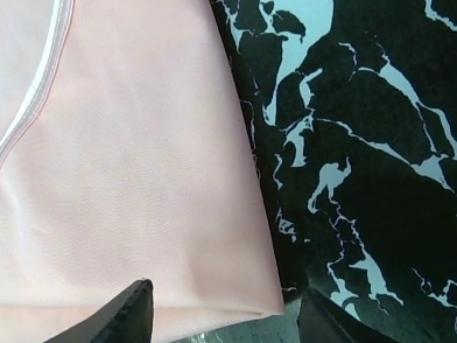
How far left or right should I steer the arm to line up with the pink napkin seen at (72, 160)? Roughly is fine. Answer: Compared with the fingertips, the pink napkin seen at (72, 160) sits off to the side by 3 inches to the left.
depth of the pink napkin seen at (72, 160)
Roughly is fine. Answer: The camera depth at the pink napkin seen at (72, 160) is 9 inches.
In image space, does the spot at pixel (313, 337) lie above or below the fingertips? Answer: In the picture, the spot at pixel (313, 337) is below the fingertips.
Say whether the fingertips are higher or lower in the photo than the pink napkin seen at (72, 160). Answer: In the photo, the fingertips appear lower than the pink napkin seen at (72, 160).
